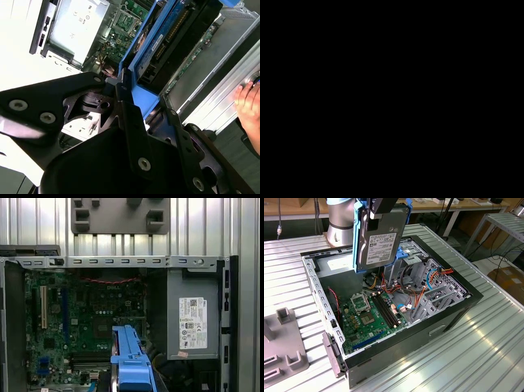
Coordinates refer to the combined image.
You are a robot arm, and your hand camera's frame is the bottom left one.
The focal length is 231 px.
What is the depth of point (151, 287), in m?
0.442
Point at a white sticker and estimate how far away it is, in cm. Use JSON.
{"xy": [193, 322], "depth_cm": 34.2}
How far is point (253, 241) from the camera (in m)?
0.502
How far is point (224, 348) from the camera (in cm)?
33.6
